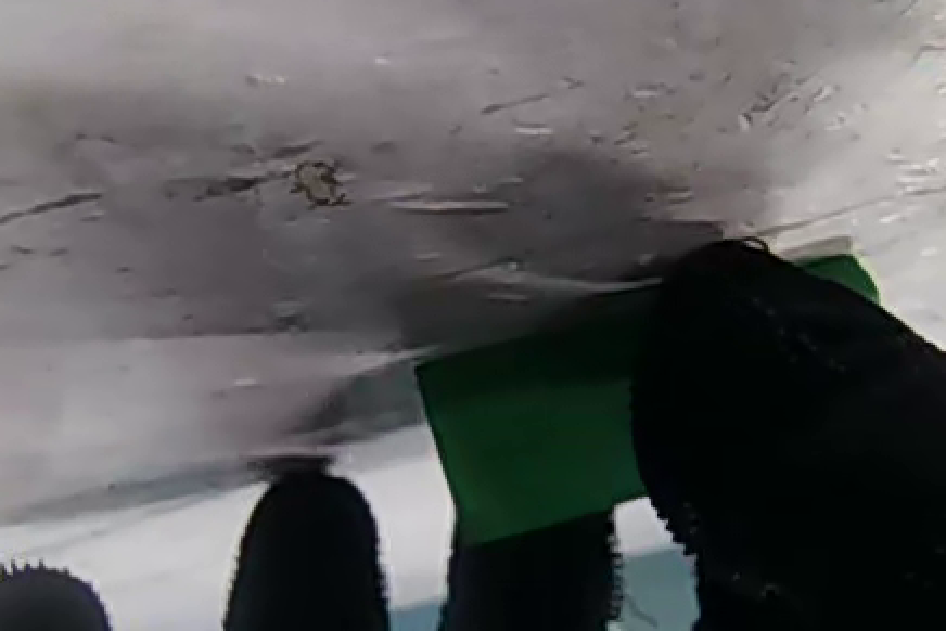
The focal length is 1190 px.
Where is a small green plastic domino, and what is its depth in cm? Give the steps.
Pixel: (528, 436)
Edges: (532, 334), (585, 512)
Size in the image = sqrt((585 - 532)^2 + (512 - 334)^2) = 186 px
Actual size: about 1.6 cm
Depth = focal length * actual size / size in the image = 1190 * 1.6 / 186 = 10.2 cm
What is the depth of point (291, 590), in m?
0.110
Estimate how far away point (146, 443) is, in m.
0.115
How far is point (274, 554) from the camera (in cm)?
11.1
